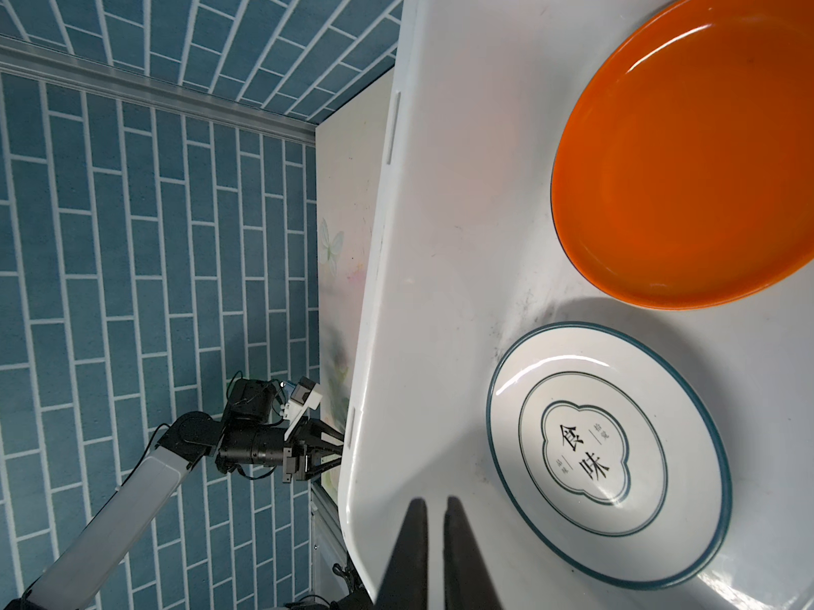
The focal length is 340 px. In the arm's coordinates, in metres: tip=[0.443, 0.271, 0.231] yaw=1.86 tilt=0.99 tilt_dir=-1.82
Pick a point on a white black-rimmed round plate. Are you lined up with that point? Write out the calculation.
White black-rimmed round plate: at (609, 456)
Spot straight below the gripper: (675, 398)
Offset right in the image: about -0.043 m
Offset up in the image: about -0.050 m
Image right, in the arm's axes = (cos(yaw), sin(yaw)) = (cos(1.86), sin(1.86)) = (-0.285, 0.958)
Image up, in the arm's axes = (-sin(yaw), cos(yaw)) = (-0.958, -0.285)
Move = offset right * image right + offset up * image up = -0.043 * (-0.285, 0.958) + (-0.050) * (-0.958, -0.285) = (0.060, -0.027) m
New position = tip + move = (0.443, 0.271) + (0.060, -0.027) = (0.503, 0.244) m
Distance to move = sqrt(0.060^2 + (-0.027)^2) = 0.066 m
Lined up (within 0.02 m)? 0.066 >= 0.02, so no
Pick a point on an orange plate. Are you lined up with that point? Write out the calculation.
Orange plate: at (731, 138)
Spot straight below the gripper: (675, 398)
Offset right in the image: about 0.030 m
Offset up in the image: about 0.135 m
Image right, in the arm's axes = (cos(yaw), sin(yaw)) = (cos(1.86), sin(1.86)) = (-0.285, 0.958)
Image up, in the arm's axes = (-sin(yaw), cos(yaw)) = (-0.958, -0.285)
Move = offset right * image right + offset up * image up = 0.030 * (-0.285, 0.958) + 0.135 * (-0.958, -0.285) = (-0.138, -0.010) m
New position = tip + move = (0.443, 0.271) + (-0.138, -0.010) = (0.305, 0.261) m
Distance to move = sqrt((-0.138)^2 + (-0.010)^2) = 0.138 m
Lined up (within 0.02 m)? 0.138 >= 0.02, so no
